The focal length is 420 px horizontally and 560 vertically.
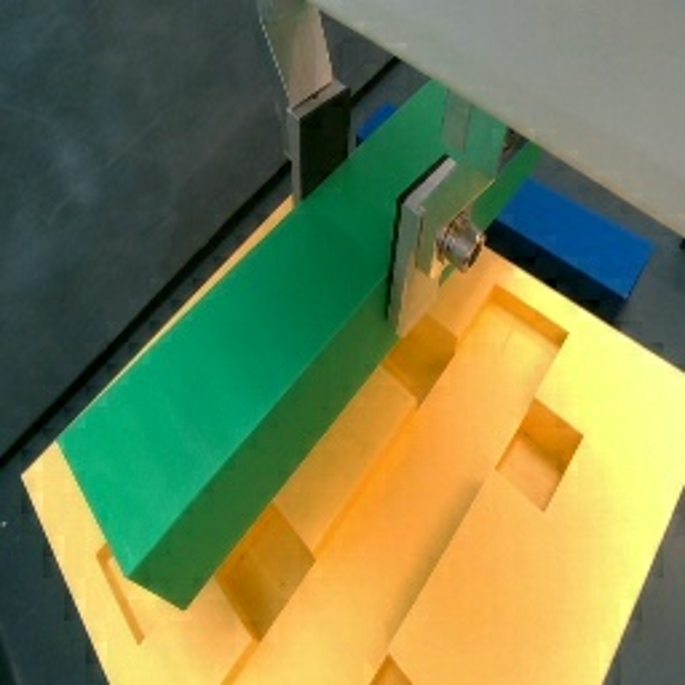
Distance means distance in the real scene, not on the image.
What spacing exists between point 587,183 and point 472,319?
17.5cm

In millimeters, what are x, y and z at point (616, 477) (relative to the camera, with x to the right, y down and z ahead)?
(113, 40, 166)

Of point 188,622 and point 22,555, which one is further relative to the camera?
point 22,555

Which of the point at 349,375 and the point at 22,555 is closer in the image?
the point at 349,375

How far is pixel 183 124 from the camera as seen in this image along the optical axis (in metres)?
0.32

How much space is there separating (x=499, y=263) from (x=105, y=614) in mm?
223

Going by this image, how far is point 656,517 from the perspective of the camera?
15.8cm

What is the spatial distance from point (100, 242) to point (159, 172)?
0.06 meters

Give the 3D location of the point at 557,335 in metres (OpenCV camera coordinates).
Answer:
(0.110, -0.004, 0.204)

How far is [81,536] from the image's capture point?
190 mm

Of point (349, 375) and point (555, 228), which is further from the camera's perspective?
point (555, 228)

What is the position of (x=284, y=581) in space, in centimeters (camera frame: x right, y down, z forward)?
(-2.3, 8.2, 19.2)

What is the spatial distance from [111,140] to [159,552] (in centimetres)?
28.1

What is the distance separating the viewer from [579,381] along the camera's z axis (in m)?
0.19

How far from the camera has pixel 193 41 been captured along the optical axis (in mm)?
327

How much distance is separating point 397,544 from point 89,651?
0.17m

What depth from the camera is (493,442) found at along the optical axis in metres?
0.19

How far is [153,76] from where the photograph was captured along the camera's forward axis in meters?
0.31

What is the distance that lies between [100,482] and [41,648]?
0.19m

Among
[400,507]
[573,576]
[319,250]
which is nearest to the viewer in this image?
[319,250]

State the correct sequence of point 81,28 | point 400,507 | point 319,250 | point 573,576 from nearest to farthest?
1. point 319,250
2. point 573,576
3. point 400,507
4. point 81,28

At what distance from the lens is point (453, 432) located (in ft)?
0.64

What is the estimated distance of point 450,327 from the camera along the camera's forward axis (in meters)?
0.21
